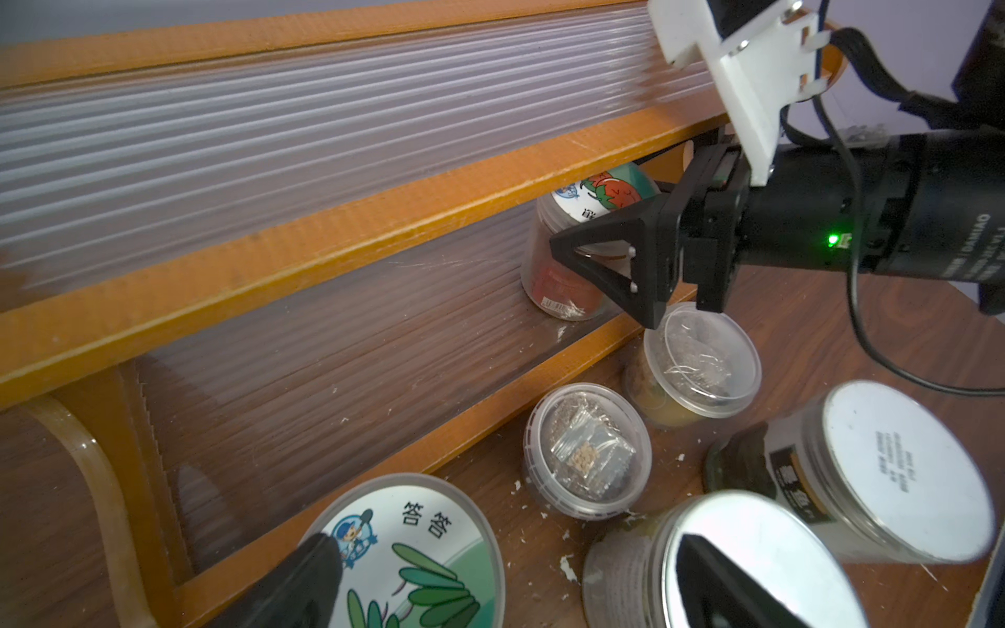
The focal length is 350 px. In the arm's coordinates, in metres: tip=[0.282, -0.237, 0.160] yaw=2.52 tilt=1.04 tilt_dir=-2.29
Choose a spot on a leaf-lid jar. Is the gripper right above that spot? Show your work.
Leaf-lid jar: at (413, 548)
Spot straight below the gripper: (480, 545)
Gap right in the image: about -0.025 m
Gap up in the image: about -0.001 m
Image right, in the arm's axes = (cos(yaw), sin(yaw)) = (cos(2.52), sin(2.52)) = (-0.813, 0.582)
Image up, in the arm's axes = (-sin(yaw), cos(yaw)) = (-0.582, -0.813)
Move = gap right * image right + gap up * image up = -0.025 * (-0.813, 0.582) + (-0.001) * (-0.582, -0.813) = (0.021, -0.014) m
Target = tip + move = (0.282, -0.237) + (0.021, -0.014) = (0.303, -0.251) m
Distance to move = sqrt(0.021^2 + (-0.014)^2) = 0.025 m
Lined up (within 0.02 m)? 0.025 >= 0.02, so no
